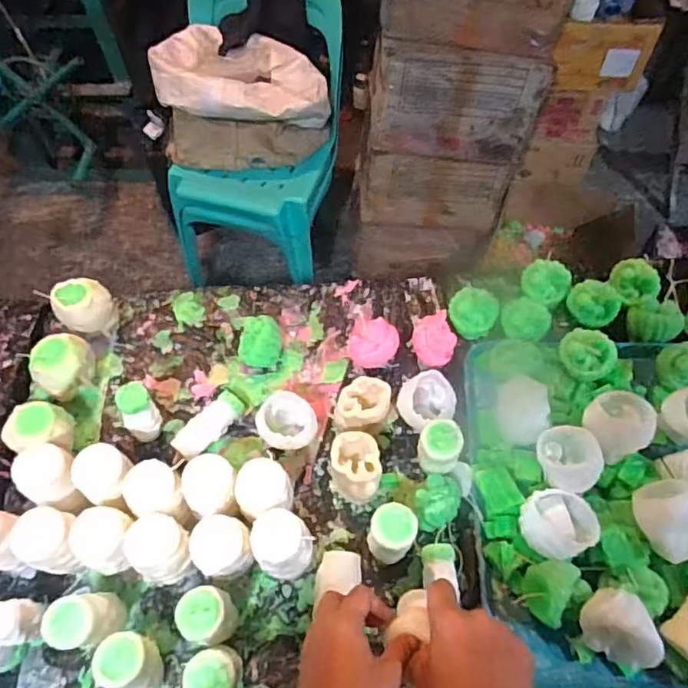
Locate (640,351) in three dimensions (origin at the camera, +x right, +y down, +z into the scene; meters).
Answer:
(0.422, 0.010, 0.822)

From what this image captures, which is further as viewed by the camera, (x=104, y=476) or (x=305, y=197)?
(x=305, y=197)

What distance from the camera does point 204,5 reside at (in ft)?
4.276

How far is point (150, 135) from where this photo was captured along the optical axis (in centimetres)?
155.0

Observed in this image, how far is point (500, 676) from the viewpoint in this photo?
1.479ft

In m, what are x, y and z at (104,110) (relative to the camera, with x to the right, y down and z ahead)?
(-0.699, -0.684, 1.692)

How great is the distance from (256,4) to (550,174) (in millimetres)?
840

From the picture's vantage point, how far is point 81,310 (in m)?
0.805

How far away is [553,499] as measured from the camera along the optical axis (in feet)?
2.264

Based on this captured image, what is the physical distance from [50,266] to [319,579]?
1.470 m

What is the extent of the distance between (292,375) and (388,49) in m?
0.758

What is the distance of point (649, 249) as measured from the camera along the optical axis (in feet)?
4.590

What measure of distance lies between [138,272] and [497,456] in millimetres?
1318

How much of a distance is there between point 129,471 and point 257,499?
0.150 meters

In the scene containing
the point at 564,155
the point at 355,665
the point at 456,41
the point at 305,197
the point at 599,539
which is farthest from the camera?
the point at 564,155

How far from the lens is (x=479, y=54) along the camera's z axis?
115.6cm

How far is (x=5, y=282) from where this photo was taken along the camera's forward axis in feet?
5.588

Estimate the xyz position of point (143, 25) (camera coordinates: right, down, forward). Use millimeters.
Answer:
(-623, -987, 1795)

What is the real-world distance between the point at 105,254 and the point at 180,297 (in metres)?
1.023

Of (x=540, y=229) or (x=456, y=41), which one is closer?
(x=456, y=41)

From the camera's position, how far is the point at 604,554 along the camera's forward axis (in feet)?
2.190

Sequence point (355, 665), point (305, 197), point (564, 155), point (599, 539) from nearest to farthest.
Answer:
point (355, 665) < point (599, 539) < point (305, 197) < point (564, 155)

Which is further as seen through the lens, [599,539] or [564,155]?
[564,155]
